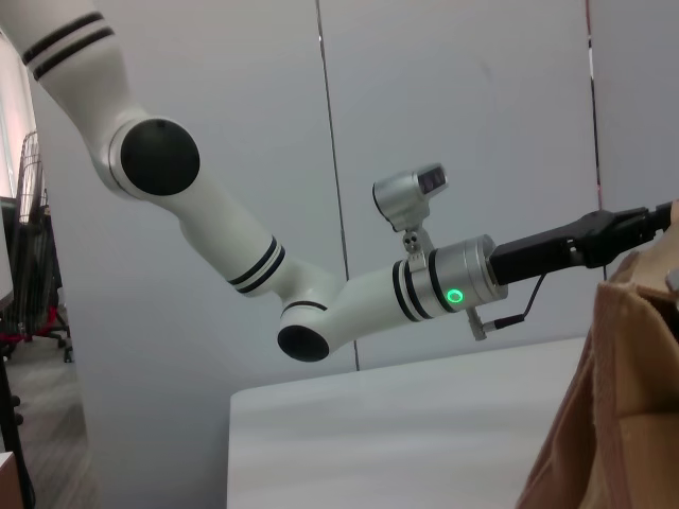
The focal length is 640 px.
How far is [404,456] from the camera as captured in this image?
0.632 meters

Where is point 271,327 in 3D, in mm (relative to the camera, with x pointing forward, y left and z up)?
(923, 109, -102)

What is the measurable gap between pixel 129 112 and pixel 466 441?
0.443 meters

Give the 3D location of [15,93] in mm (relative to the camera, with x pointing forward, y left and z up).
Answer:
(4038, 2062, 1011)

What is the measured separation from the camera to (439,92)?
37.04 inches

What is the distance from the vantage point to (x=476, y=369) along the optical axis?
2.893ft

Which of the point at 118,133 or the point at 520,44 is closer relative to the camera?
the point at 118,133

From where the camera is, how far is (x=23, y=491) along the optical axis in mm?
1551

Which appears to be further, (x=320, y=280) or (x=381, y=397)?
(x=381, y=397)

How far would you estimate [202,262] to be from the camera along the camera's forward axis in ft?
2.937

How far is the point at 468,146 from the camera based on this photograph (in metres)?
0.956

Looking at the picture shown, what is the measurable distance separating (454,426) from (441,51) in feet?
1.770

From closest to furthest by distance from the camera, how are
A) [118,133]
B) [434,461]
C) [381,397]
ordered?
[118,133], [434,461], [381,397]

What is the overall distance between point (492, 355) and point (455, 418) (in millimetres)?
244

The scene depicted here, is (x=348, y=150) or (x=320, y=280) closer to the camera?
(x=320, y=280)

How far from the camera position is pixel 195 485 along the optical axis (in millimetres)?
926

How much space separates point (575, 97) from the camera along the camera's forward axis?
98.0cm

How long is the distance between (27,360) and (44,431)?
72.65 inches

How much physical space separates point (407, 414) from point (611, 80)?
1.927ft

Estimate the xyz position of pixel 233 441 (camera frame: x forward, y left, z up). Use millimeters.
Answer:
(713, 125, -205)

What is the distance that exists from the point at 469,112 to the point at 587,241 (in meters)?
0.473

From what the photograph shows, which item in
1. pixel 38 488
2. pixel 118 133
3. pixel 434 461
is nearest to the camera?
pixel 118 133

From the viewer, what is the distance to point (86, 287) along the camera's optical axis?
876 mm
